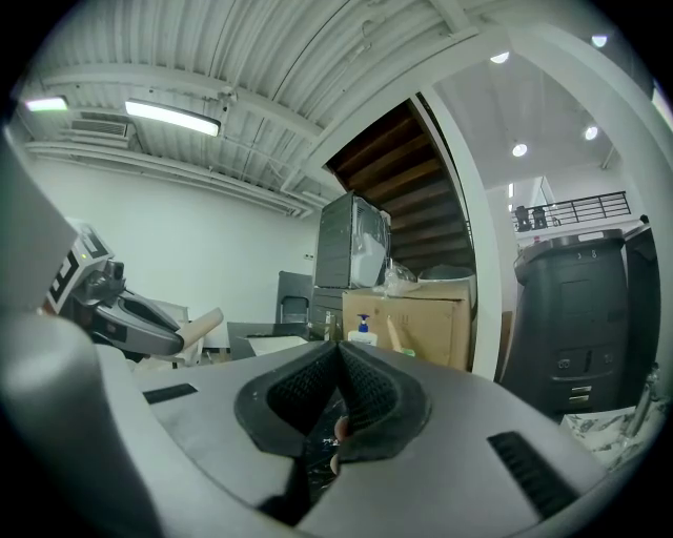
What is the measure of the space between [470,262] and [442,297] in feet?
6.623

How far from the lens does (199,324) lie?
16.0cm

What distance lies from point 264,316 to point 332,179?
247.3 centimetres

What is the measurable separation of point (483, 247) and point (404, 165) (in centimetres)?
153.2

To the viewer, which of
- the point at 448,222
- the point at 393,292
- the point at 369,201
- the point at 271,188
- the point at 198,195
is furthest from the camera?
the point at 271,188

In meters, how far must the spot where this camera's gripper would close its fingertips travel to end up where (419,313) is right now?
0.467

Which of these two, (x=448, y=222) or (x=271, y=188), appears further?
(x=271, y=188)

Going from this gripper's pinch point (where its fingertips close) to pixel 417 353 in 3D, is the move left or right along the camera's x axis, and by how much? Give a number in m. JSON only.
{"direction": "right", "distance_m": 0.280}

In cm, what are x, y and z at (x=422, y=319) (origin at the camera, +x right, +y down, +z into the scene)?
(27.3, 17.6, 46.3)

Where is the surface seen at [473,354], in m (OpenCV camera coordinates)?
(0.563, 0.368, 0.485)

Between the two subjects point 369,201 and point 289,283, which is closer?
point 369,201

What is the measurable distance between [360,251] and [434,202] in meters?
1.264

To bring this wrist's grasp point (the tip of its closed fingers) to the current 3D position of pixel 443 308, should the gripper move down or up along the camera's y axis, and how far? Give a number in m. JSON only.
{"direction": "down", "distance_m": 0.074}

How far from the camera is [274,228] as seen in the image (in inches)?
112.22

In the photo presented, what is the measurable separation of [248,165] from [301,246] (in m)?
1.751

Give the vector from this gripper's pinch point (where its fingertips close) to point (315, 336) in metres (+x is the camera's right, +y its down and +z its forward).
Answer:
(-0.120, 0.369, 0.785)

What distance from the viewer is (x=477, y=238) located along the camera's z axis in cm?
53.2

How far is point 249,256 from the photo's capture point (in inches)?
99.06

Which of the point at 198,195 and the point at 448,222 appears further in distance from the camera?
the point at 198,195

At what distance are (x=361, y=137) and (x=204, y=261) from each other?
2.826 metres

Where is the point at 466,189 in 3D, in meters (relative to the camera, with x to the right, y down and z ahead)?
(0.599, -0.353, 0.577)

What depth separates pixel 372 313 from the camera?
62.0cm

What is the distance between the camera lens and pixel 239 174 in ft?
7.581

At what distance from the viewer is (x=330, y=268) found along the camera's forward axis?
1.388 meters

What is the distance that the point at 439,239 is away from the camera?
6.450 ft

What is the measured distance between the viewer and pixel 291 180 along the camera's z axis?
2123 millimetres

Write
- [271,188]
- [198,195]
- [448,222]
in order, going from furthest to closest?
[271,188] → [198,195] → [448,222]
